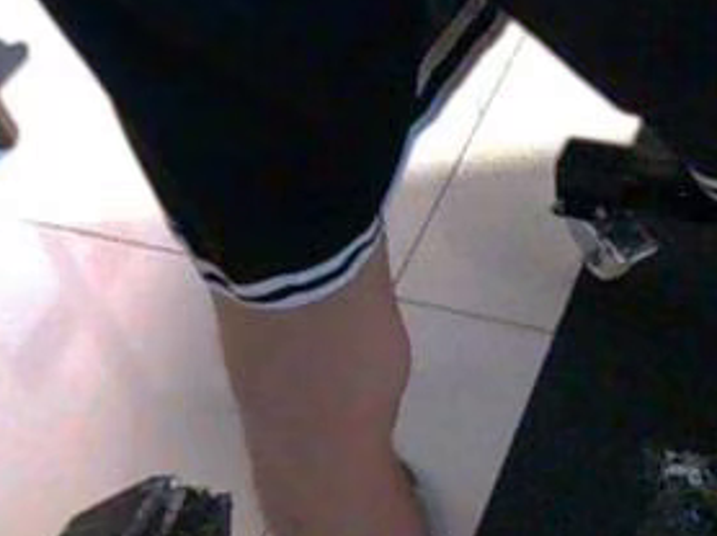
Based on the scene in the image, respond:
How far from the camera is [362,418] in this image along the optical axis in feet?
1.805

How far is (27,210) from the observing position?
49.66 inches

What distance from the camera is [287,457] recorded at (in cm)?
56.3

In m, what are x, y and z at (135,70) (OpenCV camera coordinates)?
(-0.077, -0.067, 0.369)

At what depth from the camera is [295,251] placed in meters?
0.438

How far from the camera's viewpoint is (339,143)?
1.306 feet

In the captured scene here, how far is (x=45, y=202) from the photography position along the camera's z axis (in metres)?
1.263

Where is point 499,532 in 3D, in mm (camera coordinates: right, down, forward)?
(121, 227, 892)

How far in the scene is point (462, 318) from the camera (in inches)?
41.26

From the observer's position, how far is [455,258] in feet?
3.611

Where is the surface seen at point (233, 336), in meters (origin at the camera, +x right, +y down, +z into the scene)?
(-0.060, 0.033, 0.507)

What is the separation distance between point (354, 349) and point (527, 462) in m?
0.464

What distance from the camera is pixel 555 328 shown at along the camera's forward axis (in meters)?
1.020
